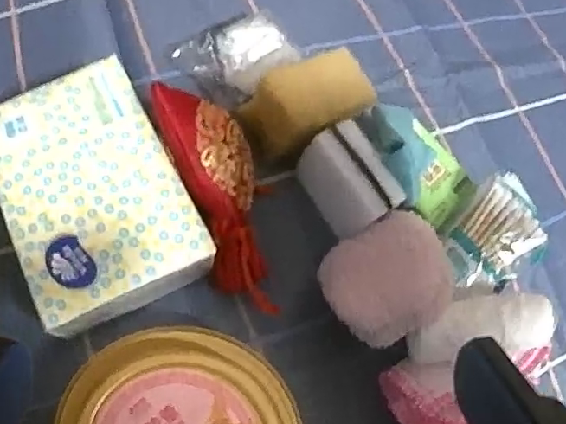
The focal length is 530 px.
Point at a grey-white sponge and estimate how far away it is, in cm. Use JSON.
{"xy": [348, 179], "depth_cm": 27.8}
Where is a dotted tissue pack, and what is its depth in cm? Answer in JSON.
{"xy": [88, 201], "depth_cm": 25.2}
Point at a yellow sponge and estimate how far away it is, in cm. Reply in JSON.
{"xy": [311, 99], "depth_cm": 29.2}
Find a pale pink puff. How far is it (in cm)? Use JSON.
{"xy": [384, 283], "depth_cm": 25.5}
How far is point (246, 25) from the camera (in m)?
0.350
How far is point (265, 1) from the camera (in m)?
0.392
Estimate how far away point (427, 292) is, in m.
0.248
